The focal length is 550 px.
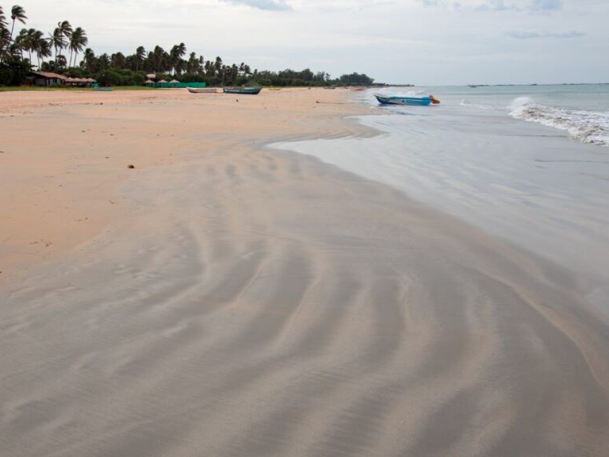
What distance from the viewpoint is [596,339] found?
10.2 feet

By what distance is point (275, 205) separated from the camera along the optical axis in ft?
20.9

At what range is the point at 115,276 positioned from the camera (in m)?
3.85

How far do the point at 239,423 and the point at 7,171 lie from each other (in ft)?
21.9

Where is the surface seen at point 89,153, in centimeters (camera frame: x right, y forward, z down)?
(-380, 972, -132)

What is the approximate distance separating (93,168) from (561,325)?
696cm

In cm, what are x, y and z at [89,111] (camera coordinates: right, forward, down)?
(-839, 2147, -456)

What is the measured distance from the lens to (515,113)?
32.0 m

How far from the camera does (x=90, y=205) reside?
233 inches

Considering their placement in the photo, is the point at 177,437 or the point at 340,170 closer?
the point at 177,437

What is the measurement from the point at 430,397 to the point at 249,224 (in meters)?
3.27

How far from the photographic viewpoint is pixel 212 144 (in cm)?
1213

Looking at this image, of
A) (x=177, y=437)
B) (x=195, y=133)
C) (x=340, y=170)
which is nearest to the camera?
(x=177, y=437)

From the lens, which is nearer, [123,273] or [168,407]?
[168,407]

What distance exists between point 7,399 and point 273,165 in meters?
7.31

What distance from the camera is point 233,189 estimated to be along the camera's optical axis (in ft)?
23.8

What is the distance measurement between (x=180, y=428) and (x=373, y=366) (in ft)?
3.24

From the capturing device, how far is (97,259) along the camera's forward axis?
13.8ft

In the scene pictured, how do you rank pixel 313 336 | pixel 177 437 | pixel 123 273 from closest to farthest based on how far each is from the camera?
1. pixel 177 437
2. pixel 313 336
3. pixel 123 273

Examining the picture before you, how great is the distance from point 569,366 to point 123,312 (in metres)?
2.47

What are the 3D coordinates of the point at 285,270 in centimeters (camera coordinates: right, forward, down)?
(-15, 412, 32)

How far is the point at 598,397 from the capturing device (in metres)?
2.50

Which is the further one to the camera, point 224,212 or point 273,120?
point 273,120
